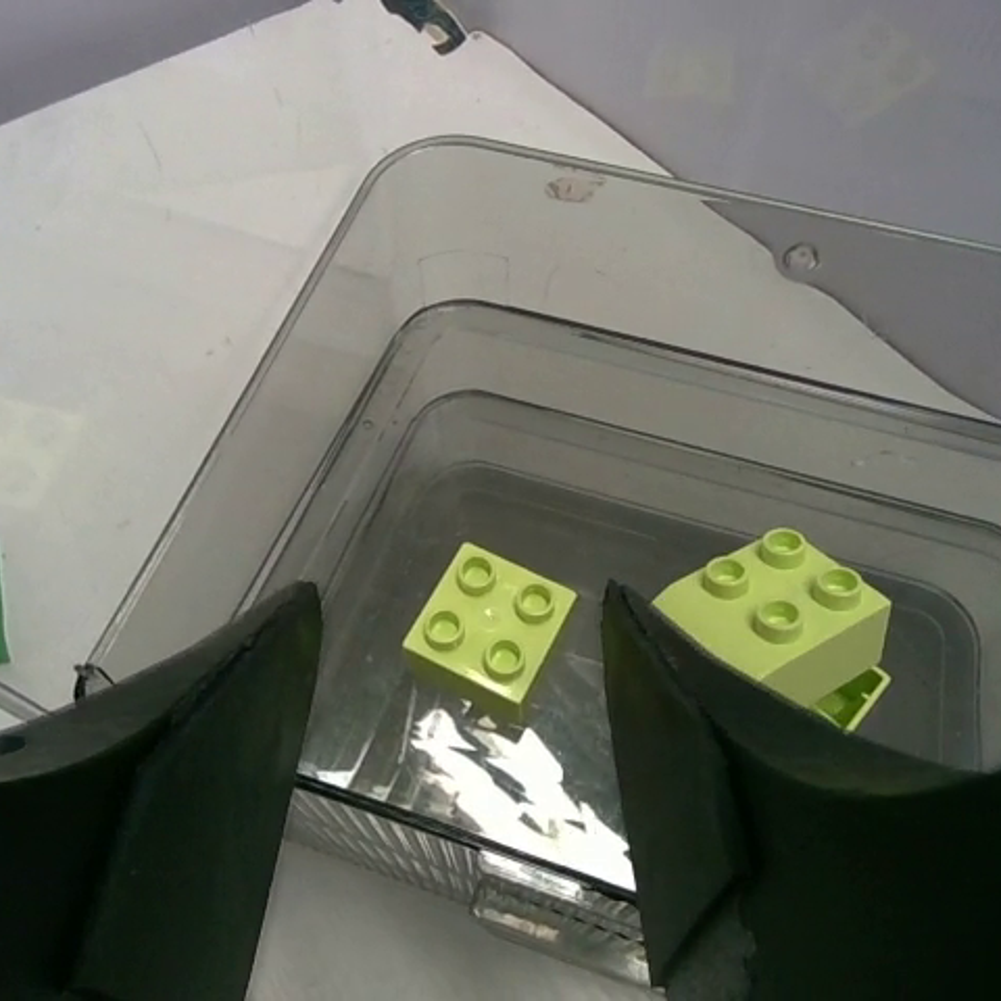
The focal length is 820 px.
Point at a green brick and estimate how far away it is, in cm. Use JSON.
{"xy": [778, 609], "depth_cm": 17.4}
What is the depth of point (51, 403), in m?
0.40
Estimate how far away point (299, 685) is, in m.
0.12
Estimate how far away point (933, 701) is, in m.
0.30
